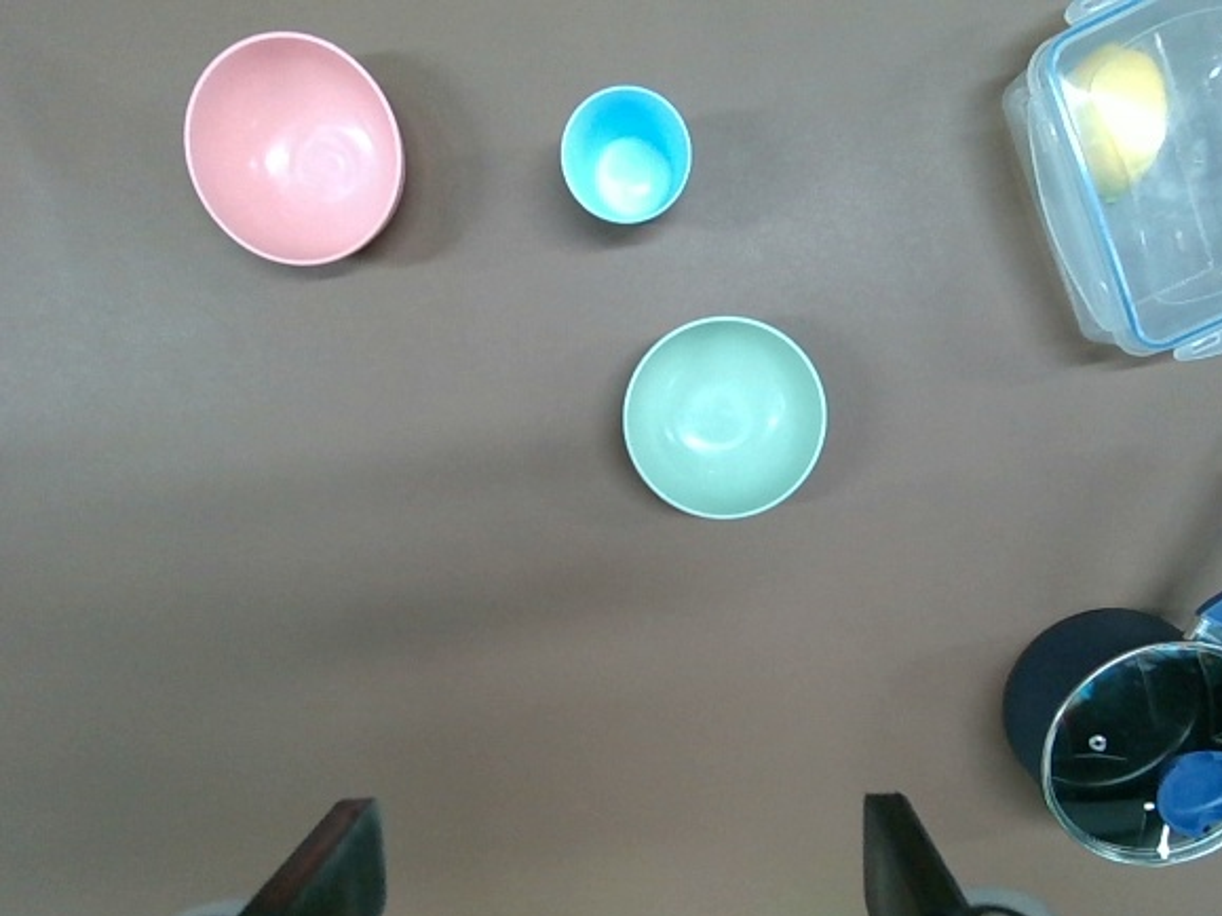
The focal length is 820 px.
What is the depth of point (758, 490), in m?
0.583
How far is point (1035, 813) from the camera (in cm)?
66.6
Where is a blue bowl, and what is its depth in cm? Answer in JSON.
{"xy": [625, 138], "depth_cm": 53.9}
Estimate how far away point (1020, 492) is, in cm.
60.7
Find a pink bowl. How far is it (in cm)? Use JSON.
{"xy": [292, 146], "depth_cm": 53.6}
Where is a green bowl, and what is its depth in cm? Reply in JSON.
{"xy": [724, 402], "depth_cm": 59.0}
